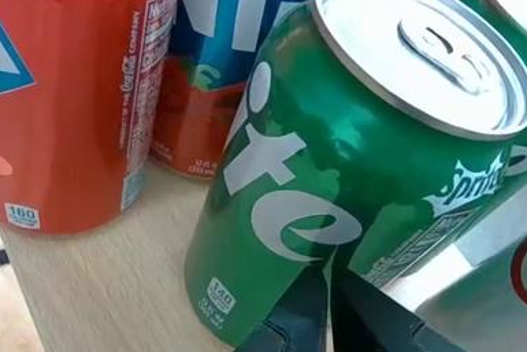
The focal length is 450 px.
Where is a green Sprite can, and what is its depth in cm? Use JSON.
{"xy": [389, 102], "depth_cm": 8.1}
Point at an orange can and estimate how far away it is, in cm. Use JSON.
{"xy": [40, 41], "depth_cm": 9.7}
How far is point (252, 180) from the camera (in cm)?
10.5
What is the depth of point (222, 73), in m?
0.151
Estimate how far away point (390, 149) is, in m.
0.085
